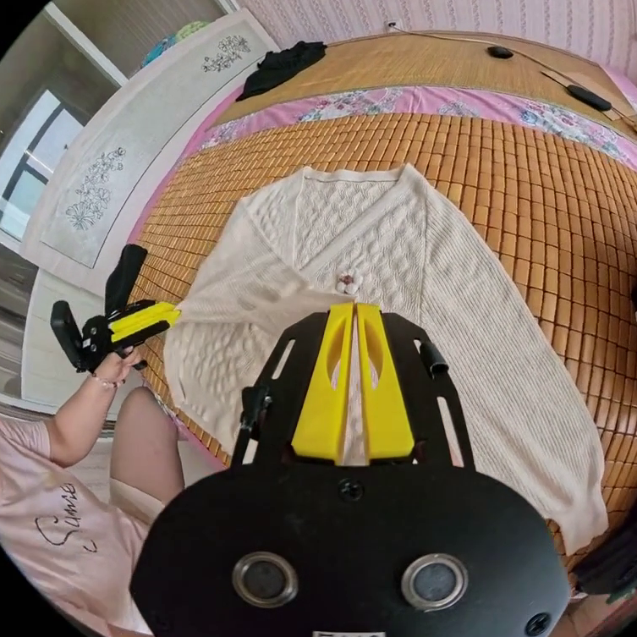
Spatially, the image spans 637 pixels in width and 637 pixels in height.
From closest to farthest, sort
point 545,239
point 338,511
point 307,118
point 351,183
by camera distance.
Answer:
point 338,511, point 545,239, point 351,183, point 307,118

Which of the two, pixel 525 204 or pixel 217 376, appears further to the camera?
pixel 217 376

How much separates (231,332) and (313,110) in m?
0.78

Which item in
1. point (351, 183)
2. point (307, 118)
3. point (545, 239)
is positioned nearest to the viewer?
point (545, 239)

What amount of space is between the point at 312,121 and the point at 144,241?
861 millimetres

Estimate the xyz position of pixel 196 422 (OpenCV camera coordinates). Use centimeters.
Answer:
(-27.3, 22.9, 47.0)

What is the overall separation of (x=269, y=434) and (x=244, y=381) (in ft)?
1.29

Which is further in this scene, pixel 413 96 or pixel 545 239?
pixel 413 96

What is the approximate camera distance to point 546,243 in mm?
262

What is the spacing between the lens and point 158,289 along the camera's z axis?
685mm

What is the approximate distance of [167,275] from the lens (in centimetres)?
68.3

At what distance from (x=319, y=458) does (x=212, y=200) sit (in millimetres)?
841

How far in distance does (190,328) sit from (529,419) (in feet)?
2.22

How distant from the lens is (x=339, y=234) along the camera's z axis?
0.43 metres

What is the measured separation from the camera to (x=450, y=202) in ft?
1.13

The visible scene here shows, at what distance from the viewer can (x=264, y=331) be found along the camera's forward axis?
44.7 cm

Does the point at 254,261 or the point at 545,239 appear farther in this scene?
the point at 254,261

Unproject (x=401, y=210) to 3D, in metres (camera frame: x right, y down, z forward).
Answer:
(0.146, -0.194, 0.383)

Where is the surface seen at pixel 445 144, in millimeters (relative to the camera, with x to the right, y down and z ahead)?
(272, -387, 392)

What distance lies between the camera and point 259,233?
1.737 feet

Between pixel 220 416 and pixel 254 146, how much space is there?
33.24 inches

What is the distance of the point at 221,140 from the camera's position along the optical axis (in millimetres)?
888

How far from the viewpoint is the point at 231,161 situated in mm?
739
